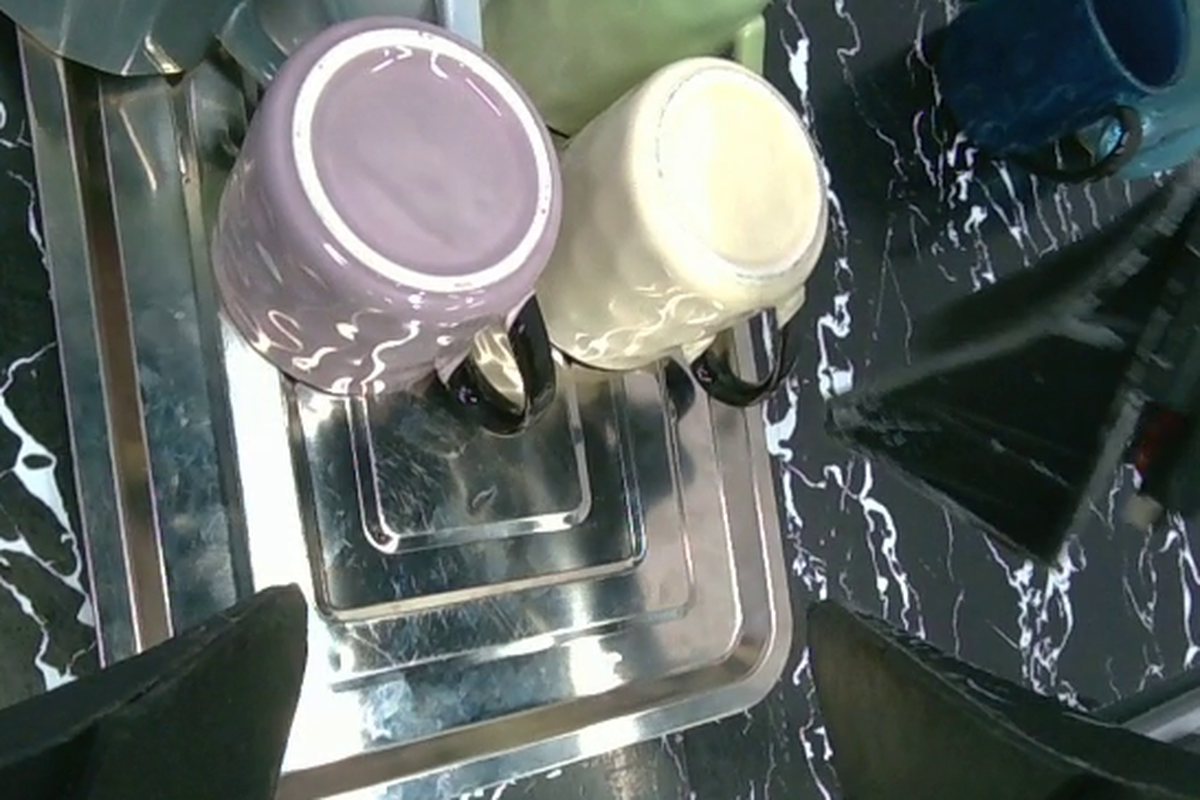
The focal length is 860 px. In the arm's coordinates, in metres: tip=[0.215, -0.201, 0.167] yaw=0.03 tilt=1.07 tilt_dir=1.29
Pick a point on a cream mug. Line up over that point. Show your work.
Cream mug: pixel (693, 227)
Spot straight below the gripper: (338, 612)
Error right in the image ≈ 0.081 m
Error up in the image ≈ 0.118 m
Image right, in the arm's axes = (cos(yaw), sin(yaw)) = (cos(0.03), sin(0.03)) = (1.000, 0.030)
Image up, in the arm's axes = (-sin(yaw), cos(yaw)) = (-0.030, 1.000)
Move = error right · image right + error up · image up = 0.081 · (1.000, 0.030) + 0.118 · (-0.030, 1.000) = (0.077, 0.120) m
Target = tip + move = (0.215, -0.201) + (0.077, 0.120) = (0.292, -0.081) m
Length of the move = √(0.077² + 0.120²) = 0.143 m
Lined up before moving (within 0.02 m)? 0.143 ≥ 0.02, so no
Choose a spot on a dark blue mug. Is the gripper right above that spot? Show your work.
Dark blue mug: pixel (1060, 51)
Spot straight below the gripper: (338, 612)
Error right in the image ≈ 0.312 m
Error up in the image ≈ 0.269 m
Image right, in the arm's axes = (cos(yaw), sin(yaw)) = (cos(0.03), sin(0.03)) = (1.000, 0.030)
Image up, in the arm's axes = (-sin(yaw), cos(yaw)) = (-0.030, 1.000)
Move = error right · image right + error up · image up = 0.312 · (1.000, 0.030) + 0.269 · (-0.030, 1.000) = (0.304, 0.278) m
Target = tip + move = (0.215, -0.201) + (0.304, 0.278) = (0.519, 0.077) m
Length of the move = √(0.304² + 0.278²) = 0.412 m
Lined up (within 0.02 m)? 0.412 ≥ 0.02, so no
